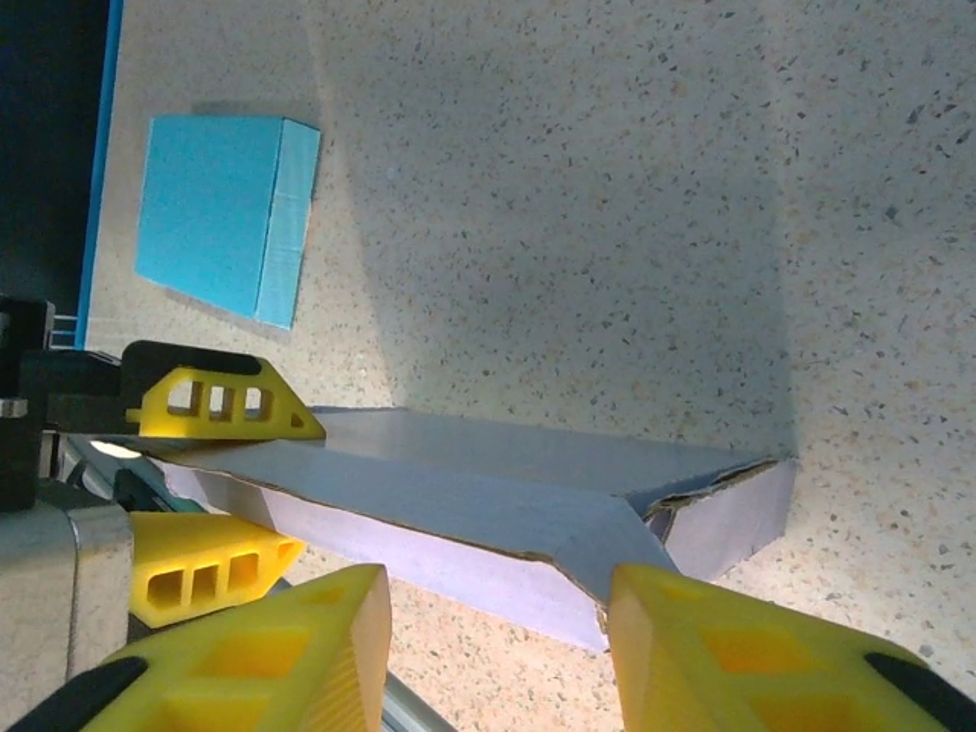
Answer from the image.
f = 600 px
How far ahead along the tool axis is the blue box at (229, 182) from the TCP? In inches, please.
13.8 inches.

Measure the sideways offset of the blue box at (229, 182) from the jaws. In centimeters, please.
18.1 centimeters left.

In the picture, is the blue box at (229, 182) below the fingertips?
No.

